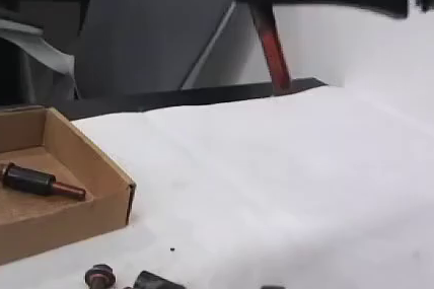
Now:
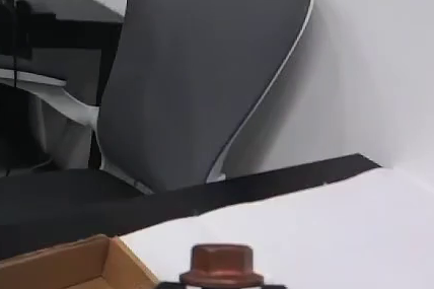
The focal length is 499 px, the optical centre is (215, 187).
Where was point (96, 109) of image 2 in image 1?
[73, 56]
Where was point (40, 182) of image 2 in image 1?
hidden
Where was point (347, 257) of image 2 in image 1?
[279, 145]
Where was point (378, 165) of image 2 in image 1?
[326, 84]
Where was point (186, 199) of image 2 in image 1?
[134, 100]
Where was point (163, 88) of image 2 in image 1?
[133, 28]
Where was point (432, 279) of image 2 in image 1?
[357, 163]
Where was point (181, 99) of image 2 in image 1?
[148, 36]
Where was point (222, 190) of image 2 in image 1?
[172, 96]
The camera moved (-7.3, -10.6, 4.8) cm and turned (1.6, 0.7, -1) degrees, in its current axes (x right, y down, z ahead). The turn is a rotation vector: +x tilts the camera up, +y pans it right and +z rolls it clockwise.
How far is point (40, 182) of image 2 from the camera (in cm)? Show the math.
Match in image 1: hidden, so can't triangulate
Depth by eye ≈ 112.5 cm
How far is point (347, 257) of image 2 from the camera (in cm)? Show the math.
Match in image 1: (279, 145)
Lens distortion: small
Without the rotation = (279, 145) rotated by (-1.6, -0.7, 1) degrees = (273, 160)
Disparity in y = 160 - 257 = -97 px
Pixels from centre = 160 - 187 = -27 px
Depth = (focal length * move down - pixels from centre * move ahead) / disparity = (499 * (-10.6) - (-27) * 4.8) / (-97) = (-5289.4 - (-129.6)) / (-97) = -5159.8 / (-97) = 53.2 cm
